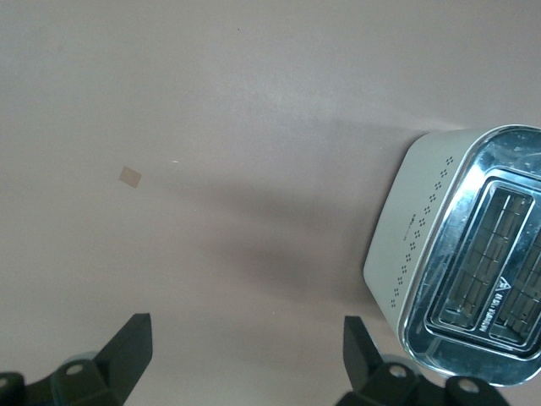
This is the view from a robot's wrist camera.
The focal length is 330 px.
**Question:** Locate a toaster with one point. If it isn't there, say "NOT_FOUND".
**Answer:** (461, 271)

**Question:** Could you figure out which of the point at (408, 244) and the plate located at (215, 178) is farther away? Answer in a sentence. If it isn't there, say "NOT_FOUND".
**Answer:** NOT_FOUND

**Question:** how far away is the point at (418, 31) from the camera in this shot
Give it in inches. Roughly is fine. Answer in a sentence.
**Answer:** The photo places the point at (418, 31) at a depth of 17 inches.

